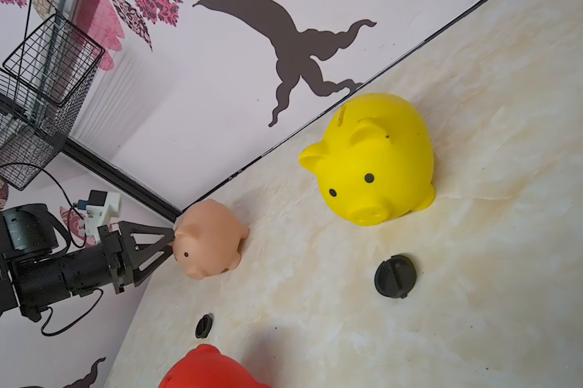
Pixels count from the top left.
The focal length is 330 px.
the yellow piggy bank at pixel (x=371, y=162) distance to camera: 27cm
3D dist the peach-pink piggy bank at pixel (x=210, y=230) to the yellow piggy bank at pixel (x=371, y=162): 30cm
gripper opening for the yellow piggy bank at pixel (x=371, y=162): 10cm
